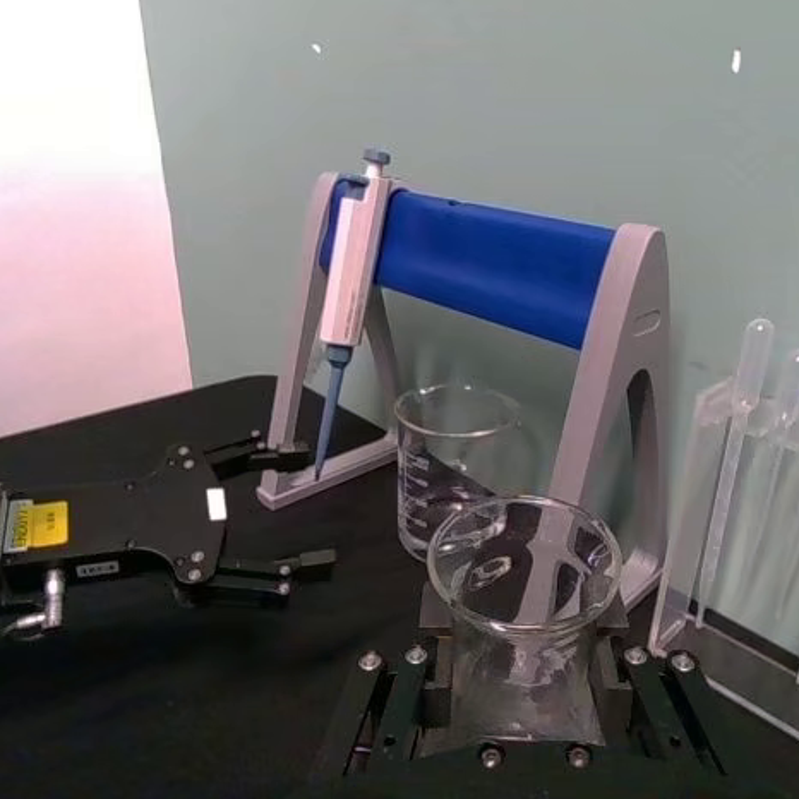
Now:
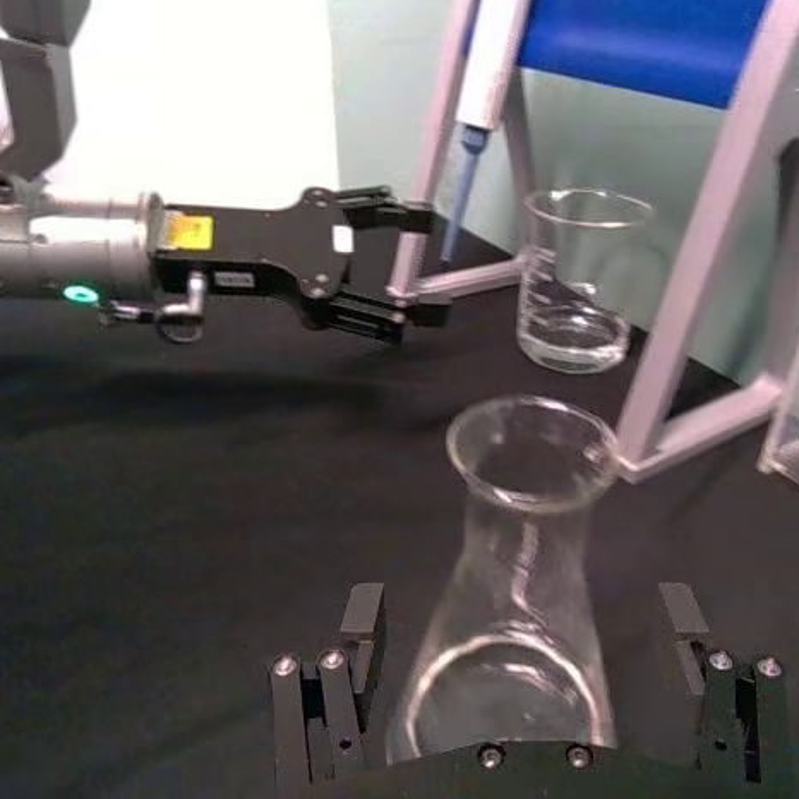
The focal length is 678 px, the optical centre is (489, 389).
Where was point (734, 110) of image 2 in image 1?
[587, 351]
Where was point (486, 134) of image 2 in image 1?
[349, 350]
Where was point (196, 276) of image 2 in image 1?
[52, 577]
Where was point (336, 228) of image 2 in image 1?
[209, 493]
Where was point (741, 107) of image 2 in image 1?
[593, 350]
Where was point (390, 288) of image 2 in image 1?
[261, 492]
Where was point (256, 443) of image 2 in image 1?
[126, 721]
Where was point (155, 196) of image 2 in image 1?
[0, 489]
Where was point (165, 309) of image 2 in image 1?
[17, 622]
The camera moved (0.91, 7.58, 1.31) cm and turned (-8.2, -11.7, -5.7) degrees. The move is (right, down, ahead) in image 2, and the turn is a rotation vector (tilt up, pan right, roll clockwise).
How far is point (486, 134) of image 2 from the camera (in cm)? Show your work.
In image 1: (349, 350)
Lens distortion: small
Corrected for the turn = (349, 350) rotated by (8.2, 11.7, 5.7) degrees = (497, 246)
Disparity in y = 246 - 134 = 112 px
Pixels from centre = 246 - 389 = -143 px
Depth = (focal length * move down - pixels from centre * move ahead) / disparity = (678 * 7.58 - (-143) * 1.31) / 112 = (5139.24 - (-187.33)) / 112 = 5326.57 / 112 = 47.6 cm
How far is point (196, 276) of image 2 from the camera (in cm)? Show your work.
In image 1: (52, 577)
Lens distortion: small
Corrected for the turn = (52, 577) rotated by (8.2, 11.7, 5.7) degrees = (225, 430)
Disparity in y = 430 - 276 = 154 px
Pixels from centre = 430 - 389 = 41 px
Depth = (focal length * move down - pixels from centre * move ahead) / disparity = (678 * 7.58 - 41 * 1.31) / 154 = (5139.24 - 53.71) / 154 = 5085.53 / 154 = 33.0 cm
